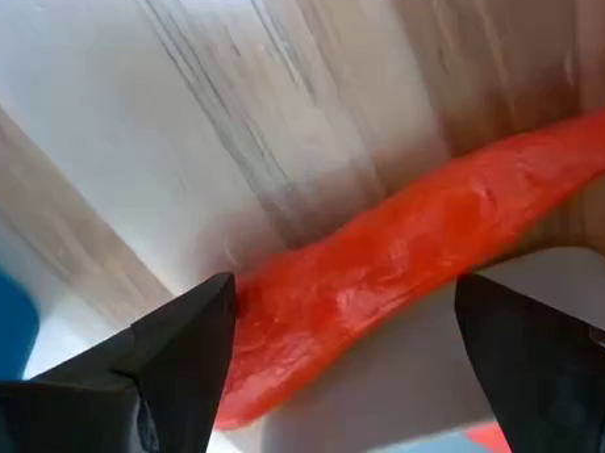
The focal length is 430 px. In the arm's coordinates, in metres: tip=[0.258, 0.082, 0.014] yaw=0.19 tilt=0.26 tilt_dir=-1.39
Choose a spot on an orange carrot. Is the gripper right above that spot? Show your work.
Orange carrot: pixel (325, 290)
Spot straight below the gripper: (347, 295)
Offset right in the picture: about -0.006 m
Offset up in the picture: about 0.001 m
Picture right, in the arm's axes = (cos(yaw), sin(yaw)) = (cos(0.19), sin(0.19)) = (0.982, 0.189)
Picture up, in the arm's axes = (-sin(yaw), cos(yaw)) = (-0.189, 0.982)
Move = offset right * picture right + offset up * picture up = -0.006 * (0.982, 0.189) + 0.001 * (-0.189, 0.982) = (-0.006, 0.000) m
Goal = tip + move = (0.258, 0.082) + (-0.006, 0.000) = (0.252, 0.082) m
Length of the move = sqrt((-0.006)^2 + 0.000^2) = 0.006 m
Lined up (within 0.02 m)? 0.006 < 0.02, so yes
